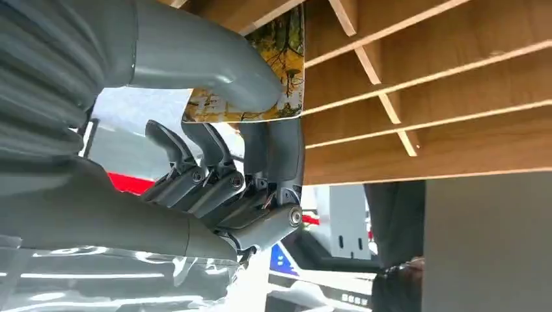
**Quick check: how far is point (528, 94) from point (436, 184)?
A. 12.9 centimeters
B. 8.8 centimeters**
B. 8.8 centimeters

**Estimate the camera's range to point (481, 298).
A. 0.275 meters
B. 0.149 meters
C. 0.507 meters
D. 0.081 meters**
B. 0.149 meters

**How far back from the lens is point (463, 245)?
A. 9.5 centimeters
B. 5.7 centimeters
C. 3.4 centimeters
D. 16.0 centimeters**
D. 16.0 centimeters

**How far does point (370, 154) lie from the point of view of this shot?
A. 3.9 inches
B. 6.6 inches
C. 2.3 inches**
B. 6.6 inches

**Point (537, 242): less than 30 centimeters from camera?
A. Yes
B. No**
A. Yes

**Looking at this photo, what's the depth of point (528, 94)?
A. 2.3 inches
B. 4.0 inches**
B. 4.0 inches

